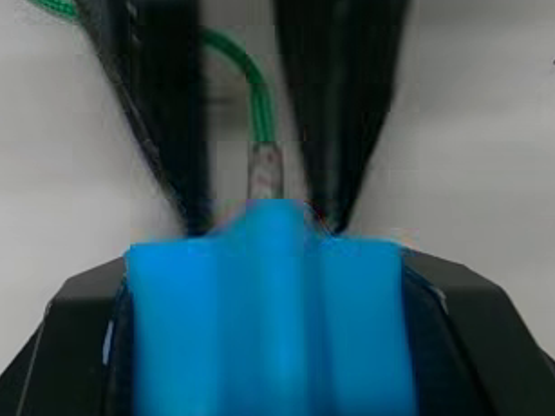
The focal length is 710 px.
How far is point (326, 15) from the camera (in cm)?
8.7
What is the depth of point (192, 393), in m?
0.074
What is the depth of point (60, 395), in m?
0.065
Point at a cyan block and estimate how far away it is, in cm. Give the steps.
Location: (268, 364)
Endpoints: (137, 362), (410, 342)
Size in the image = sqrt((410 - 137)^2 + (362 - 342)^2) = 274 px
Actual size ≈ 2.9 cm
Depth = focal length * actual size / size in the image = 710 * 2.9 / 274 = 7.5 cm
